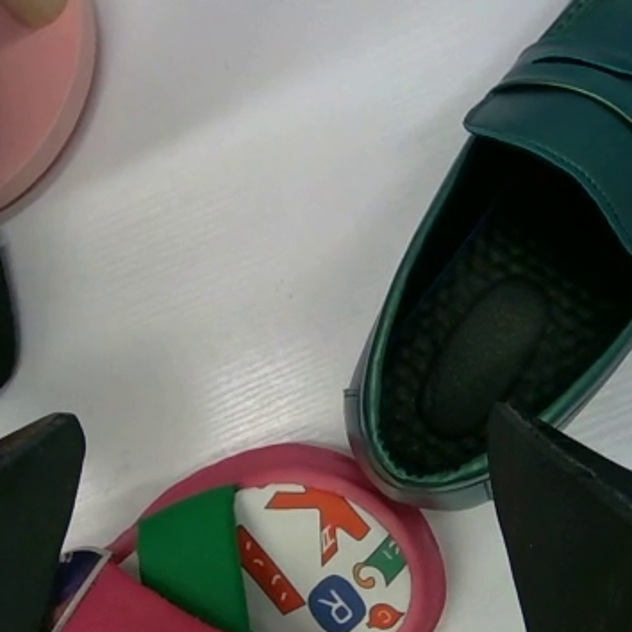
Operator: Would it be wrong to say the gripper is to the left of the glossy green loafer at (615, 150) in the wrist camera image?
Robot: no
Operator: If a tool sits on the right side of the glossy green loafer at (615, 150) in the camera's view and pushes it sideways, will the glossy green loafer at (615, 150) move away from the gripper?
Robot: no
